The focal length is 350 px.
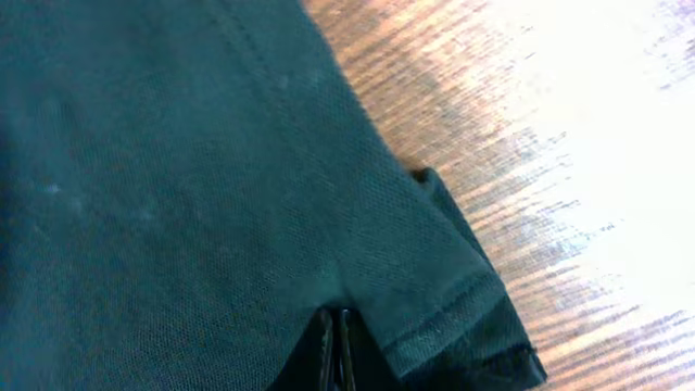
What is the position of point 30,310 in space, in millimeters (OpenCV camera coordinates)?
(-93, 34, 103)

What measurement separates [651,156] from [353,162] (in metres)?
0.068

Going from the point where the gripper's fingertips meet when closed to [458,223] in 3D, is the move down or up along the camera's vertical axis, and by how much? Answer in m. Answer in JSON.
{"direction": "up", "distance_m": 0.028}

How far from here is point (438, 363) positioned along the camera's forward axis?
94 millimetres

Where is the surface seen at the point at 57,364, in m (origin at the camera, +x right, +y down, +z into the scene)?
(-0.088, 0.052, 0.106)

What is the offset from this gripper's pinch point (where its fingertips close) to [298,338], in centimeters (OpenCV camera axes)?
(-1.2, 0.5, 0.2)

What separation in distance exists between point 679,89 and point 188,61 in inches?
4.32

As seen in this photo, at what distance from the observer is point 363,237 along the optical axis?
0.293 ft

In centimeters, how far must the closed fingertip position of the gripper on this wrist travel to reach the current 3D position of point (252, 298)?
2.6

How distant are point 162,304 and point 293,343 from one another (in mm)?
39

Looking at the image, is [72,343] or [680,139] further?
[72,343]

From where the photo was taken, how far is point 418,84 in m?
0.080

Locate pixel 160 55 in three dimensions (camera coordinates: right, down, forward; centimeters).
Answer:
(-4.4, -3.3, 8.4)

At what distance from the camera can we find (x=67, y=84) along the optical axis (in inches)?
3.40

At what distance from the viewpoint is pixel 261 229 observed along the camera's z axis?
91 mm

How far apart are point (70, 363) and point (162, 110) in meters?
0.084

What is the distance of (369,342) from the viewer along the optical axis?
0.071m

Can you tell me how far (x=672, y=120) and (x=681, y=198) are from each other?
0.061 feet

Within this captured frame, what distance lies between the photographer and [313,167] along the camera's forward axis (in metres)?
0.087

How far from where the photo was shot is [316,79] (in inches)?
3.26

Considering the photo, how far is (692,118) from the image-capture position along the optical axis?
0.076 metres

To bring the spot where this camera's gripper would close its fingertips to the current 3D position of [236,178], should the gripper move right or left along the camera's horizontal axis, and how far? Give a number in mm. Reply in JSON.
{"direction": "left", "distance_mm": 27}

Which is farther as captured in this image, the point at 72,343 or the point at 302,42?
the point at 72,343

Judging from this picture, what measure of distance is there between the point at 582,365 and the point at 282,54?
0.366 ft
